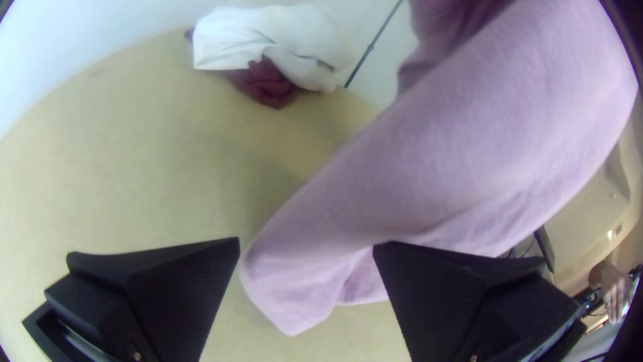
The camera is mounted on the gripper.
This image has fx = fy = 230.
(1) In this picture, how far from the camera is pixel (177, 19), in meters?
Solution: 0.455 m.
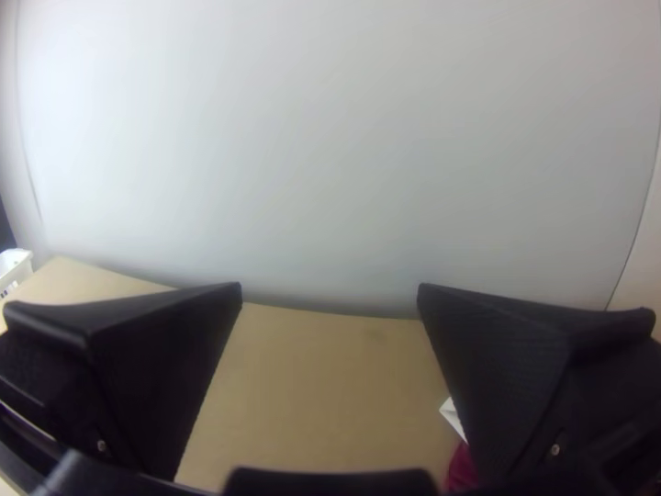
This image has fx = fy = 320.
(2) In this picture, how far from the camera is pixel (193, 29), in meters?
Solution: 0.423 m.
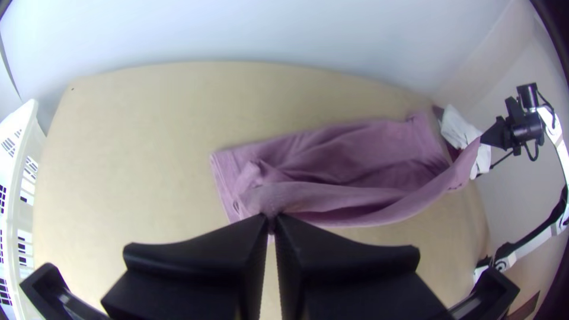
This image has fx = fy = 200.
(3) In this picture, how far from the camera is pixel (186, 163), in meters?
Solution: 0.245 m.
